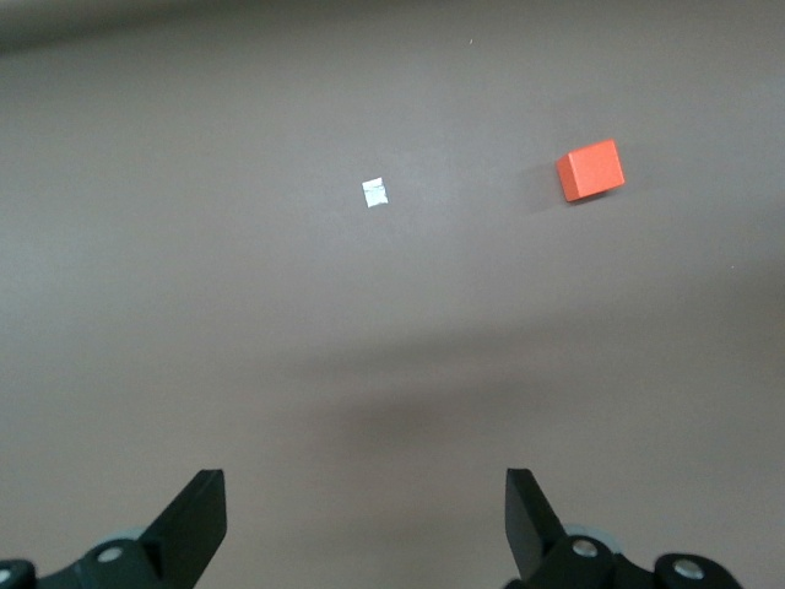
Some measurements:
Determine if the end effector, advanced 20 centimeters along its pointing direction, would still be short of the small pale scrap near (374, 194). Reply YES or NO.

YES

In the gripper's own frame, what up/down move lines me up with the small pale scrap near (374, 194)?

up: 15.0 centimeters

